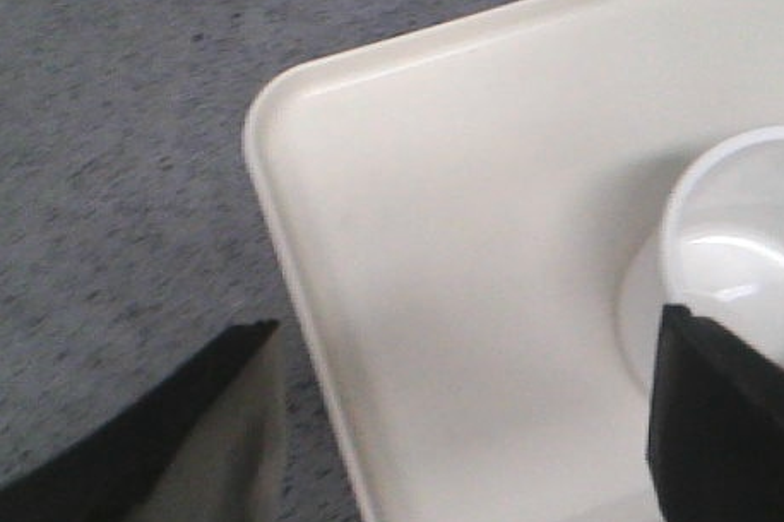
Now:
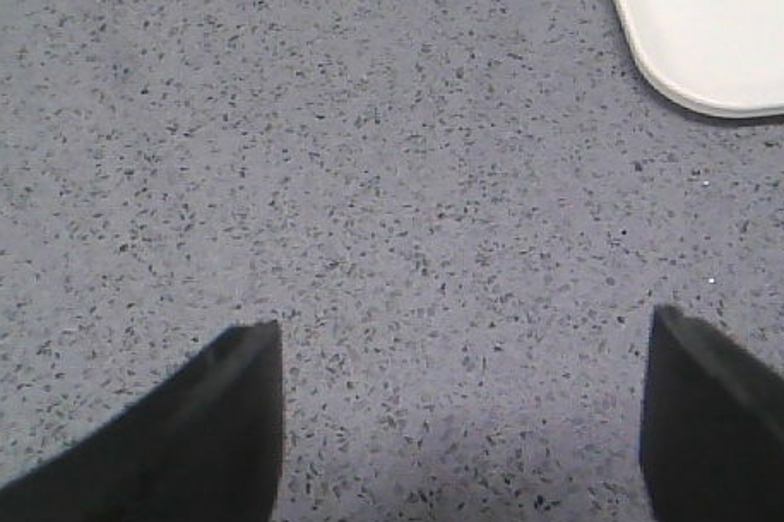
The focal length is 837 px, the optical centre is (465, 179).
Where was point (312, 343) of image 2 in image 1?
out of view
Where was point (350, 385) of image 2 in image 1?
out of view
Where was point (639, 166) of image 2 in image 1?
out of view
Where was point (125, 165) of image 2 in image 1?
out of view
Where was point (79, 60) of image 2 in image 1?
out of view
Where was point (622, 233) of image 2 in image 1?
out of view
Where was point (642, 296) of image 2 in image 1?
out of view
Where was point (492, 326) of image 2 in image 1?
out of view
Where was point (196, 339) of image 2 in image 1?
out of view
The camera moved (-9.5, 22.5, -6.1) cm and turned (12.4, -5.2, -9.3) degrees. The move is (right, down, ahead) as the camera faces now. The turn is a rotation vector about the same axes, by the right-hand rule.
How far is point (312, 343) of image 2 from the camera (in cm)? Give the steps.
Same point in image 1: out of view, so can't triangulate
Depth by eye: about 25.5 cm
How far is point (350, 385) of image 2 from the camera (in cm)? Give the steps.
Same point in image 1: out of view, so can't triangulate
Depth by eye: about 24.8 cm
